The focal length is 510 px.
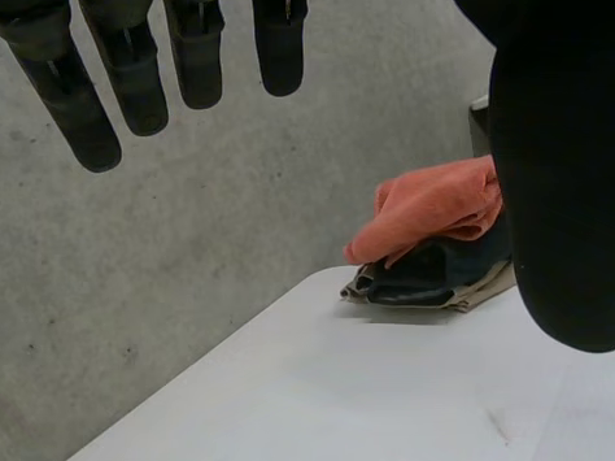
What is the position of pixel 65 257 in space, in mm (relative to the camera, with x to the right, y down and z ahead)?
(-325, 37, 670)

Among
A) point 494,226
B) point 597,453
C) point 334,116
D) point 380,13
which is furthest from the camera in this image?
point 380,13

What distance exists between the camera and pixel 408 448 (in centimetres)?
42.6

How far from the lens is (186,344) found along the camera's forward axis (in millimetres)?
793

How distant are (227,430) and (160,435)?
107 millimetres

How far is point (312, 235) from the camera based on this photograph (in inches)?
41.67

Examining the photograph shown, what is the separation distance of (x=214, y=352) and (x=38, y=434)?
27.9 centimetres

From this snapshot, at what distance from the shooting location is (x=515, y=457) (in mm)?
376

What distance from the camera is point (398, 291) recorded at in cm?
64.6

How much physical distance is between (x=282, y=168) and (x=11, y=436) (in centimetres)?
64.7

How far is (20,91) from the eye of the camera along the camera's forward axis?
0.659 m

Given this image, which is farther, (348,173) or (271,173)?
(348,173)

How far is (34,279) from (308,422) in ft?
1.296

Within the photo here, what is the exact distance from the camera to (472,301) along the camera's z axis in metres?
0.624

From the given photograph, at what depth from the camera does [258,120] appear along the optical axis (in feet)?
3.227

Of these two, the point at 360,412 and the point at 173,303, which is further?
the point at 173,303

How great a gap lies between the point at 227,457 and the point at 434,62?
138.8cm

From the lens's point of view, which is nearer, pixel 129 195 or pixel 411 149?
pixel 129 195

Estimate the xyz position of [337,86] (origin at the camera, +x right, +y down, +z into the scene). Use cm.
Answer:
(6.9, -32.8, 119.2)

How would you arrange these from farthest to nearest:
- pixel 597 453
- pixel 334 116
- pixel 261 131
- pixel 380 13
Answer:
pixel 380 13, pixel 334 116, pixel 261 131, pixel 597 453

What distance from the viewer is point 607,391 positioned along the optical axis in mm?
413

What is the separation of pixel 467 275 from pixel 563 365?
0.515ft

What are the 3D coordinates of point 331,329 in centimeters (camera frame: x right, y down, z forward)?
(3.4, 14.2, 72.5)
